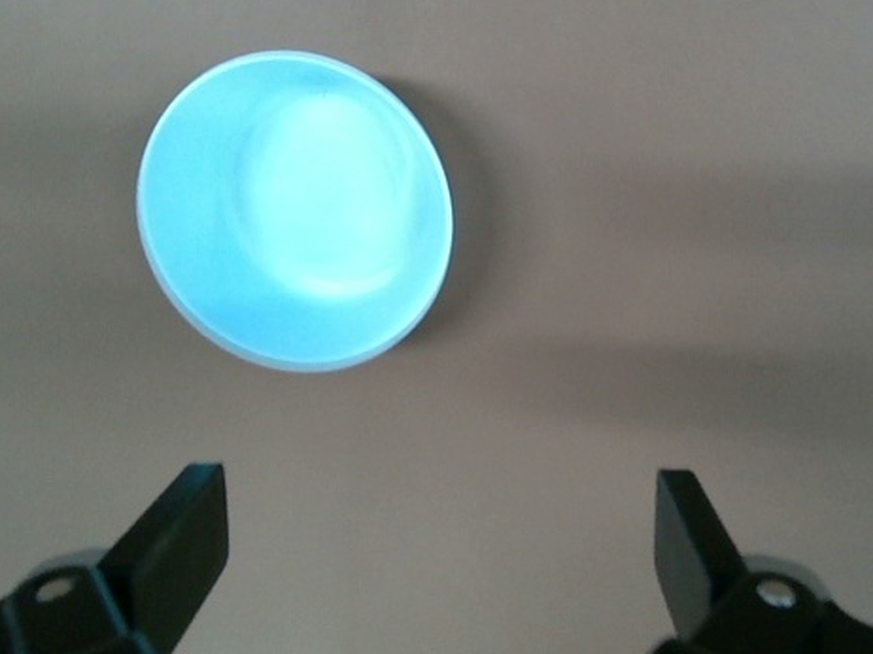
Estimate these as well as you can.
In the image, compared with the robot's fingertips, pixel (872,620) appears lower.
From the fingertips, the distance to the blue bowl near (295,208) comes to 17.7 cm.
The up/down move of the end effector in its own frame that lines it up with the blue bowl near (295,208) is 4.6 cm up.
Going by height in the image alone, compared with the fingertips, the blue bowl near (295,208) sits higher.
